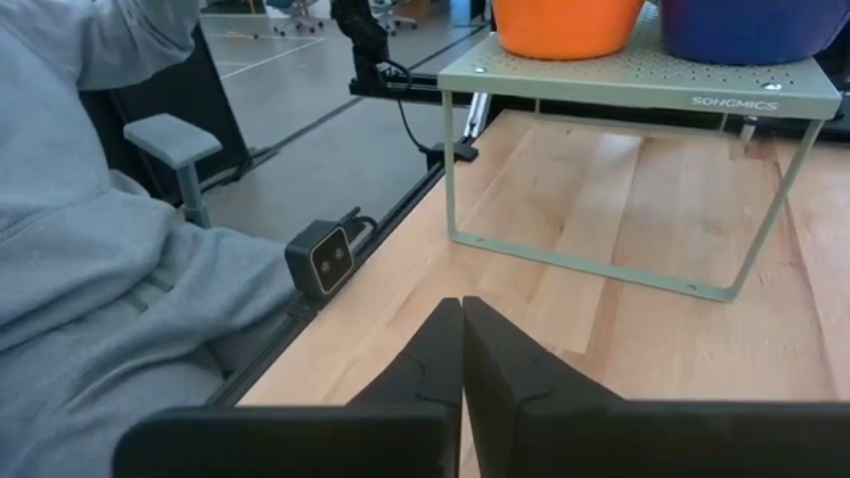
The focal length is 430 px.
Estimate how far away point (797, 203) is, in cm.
41.1
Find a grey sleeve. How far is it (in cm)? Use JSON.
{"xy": [120, 40], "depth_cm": 59.8}
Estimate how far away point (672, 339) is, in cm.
29.9
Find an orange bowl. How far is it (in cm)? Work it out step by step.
Pixel: (550, 28)
Edge pixels: (498, 29), (631, 29)
Span in the image = 631 - 498 = 133 px
Real span ~ 9.5 cm
Distance = focal length * real span / span in the image = 430 * 9.5 / 133 = 30.7 cm
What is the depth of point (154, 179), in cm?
204.0
